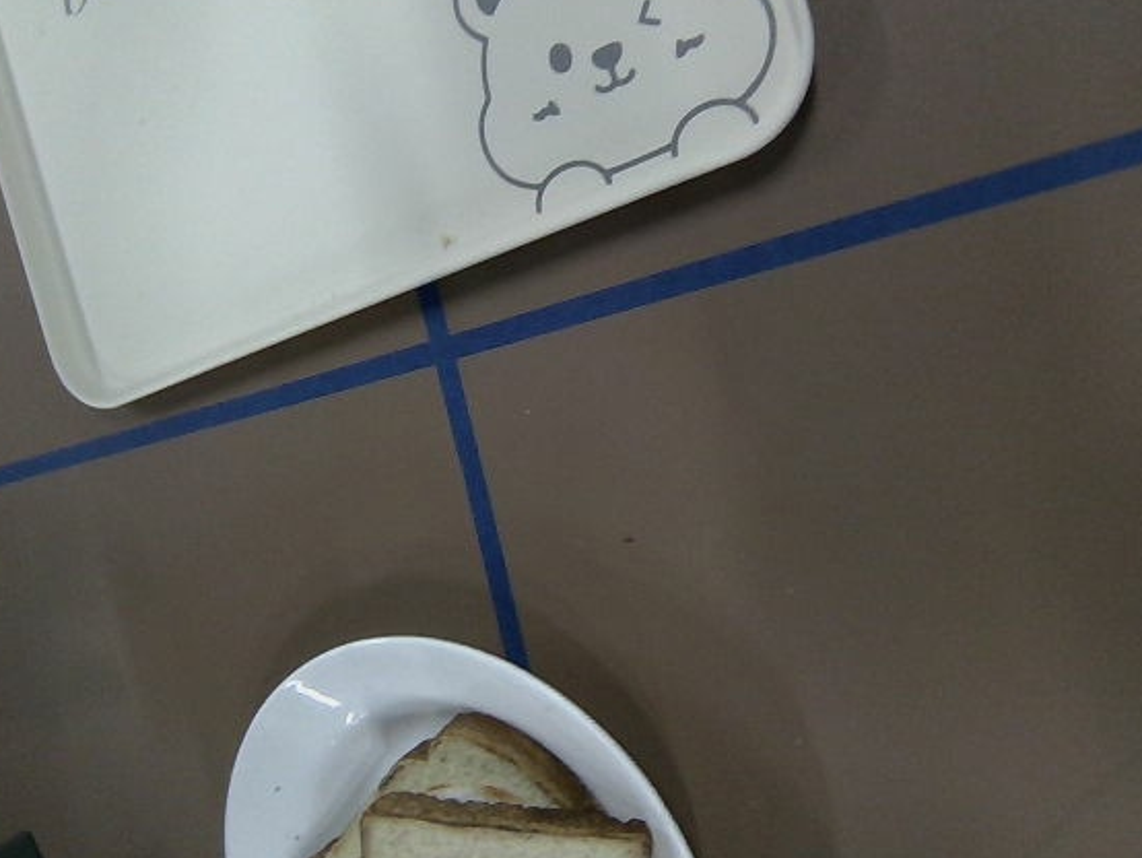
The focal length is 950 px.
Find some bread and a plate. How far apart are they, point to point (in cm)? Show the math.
Bread: pixel (427, 846), depth: about 34.9 cm
Plate: pixel (262, 118), depth: about 40.4 cm
Gap in the image plane: about 29.3 cm
Depth gap = 40.4 - 34.9 = 5.5 cm
Distance = sqrt(gap in the image plane^2 + depth gap^2) = sqrt(29.3^2 + 5.5^2) = 29.8 cm
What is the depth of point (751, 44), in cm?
31.8
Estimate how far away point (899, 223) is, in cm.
30.8
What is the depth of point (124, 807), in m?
0.492
